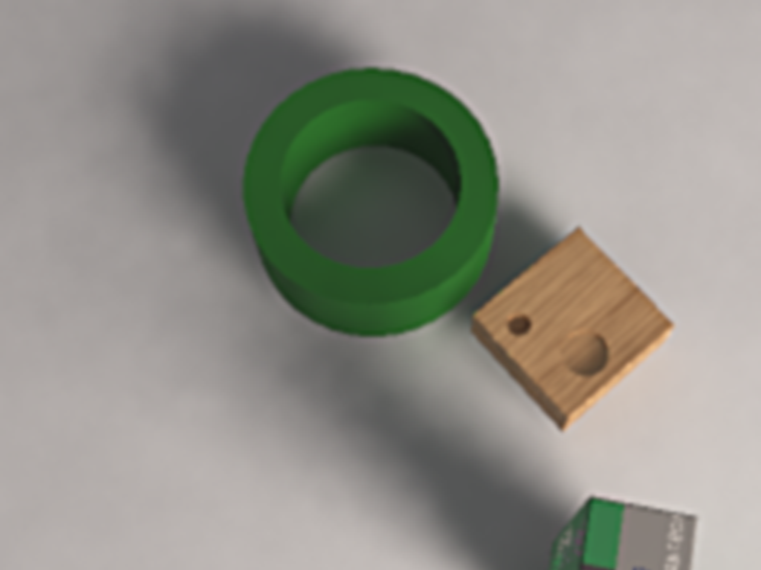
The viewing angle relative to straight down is 18°.
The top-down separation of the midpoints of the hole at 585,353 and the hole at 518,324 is 3 cm.
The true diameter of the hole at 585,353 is 2 cm.
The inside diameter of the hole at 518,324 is 1 cm.
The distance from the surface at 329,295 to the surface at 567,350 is 10 cm.
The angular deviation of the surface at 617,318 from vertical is 90°.
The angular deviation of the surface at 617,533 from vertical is 90°.
